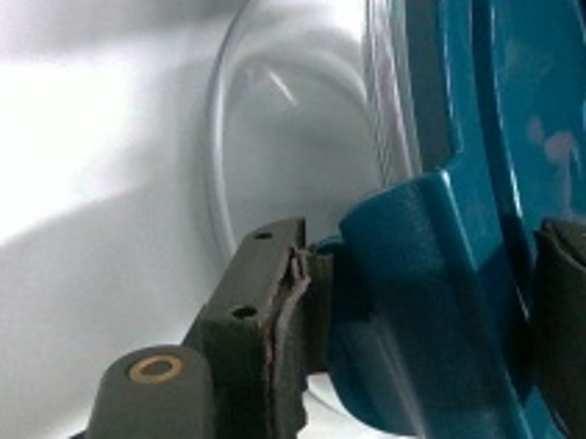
the spot at pixel (506, 429) distance from viewpoint ... 9.0 centimeters.
the spot at pixel (265, 420) depth from viewpoint ... 7.5 centimeters.
farther from lens, the spot at pixel (431, 340) or the spot at pixel (290, 176) ... The spot at pixel (290, 176).
which farther the spot at pixel (31, 307) or the spot at pixel (276, 373) ... The spot at pixel (31, 307).
the spot at pixel (465, 104) depth from viewpoint ... 8.8 centimeters.
Euclidean distance the spot at pixel (506, 429) to the spot at pixel (276, 373) ... 4.1 centimeters.
